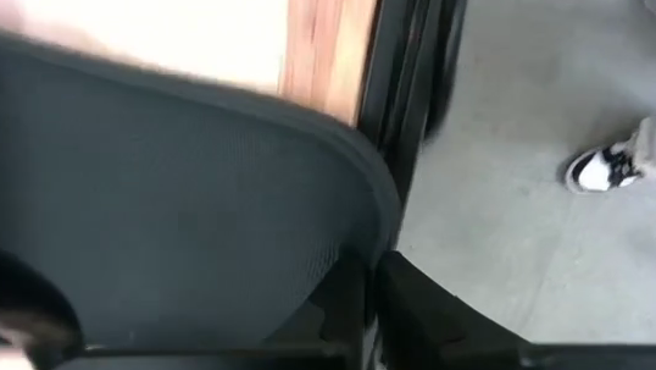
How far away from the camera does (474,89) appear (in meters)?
0.876

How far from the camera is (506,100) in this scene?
0.877 metres

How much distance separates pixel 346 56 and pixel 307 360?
0.094 meters

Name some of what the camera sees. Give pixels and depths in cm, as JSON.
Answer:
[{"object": "black slide", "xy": [352, 252], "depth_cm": 10.0}]

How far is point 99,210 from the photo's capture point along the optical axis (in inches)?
4.92

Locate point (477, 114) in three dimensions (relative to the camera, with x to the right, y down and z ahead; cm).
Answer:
(33.8, -15.9, 88.9)

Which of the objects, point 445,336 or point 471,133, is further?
point 471,133

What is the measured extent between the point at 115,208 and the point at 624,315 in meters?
1.257

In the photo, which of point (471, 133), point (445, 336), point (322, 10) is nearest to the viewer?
point (445, 336)

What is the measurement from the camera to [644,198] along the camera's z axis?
2.981 feet

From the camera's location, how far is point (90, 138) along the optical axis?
119 millimetres

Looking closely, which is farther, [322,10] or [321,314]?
[322,10]

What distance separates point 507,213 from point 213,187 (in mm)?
950

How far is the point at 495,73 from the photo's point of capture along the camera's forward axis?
865mm

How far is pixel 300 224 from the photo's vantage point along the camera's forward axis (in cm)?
11.9

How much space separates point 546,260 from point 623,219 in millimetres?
201

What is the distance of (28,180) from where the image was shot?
12.4 centimetres

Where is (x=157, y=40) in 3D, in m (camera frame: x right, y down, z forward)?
(-0.049, -0.041, 0.115)
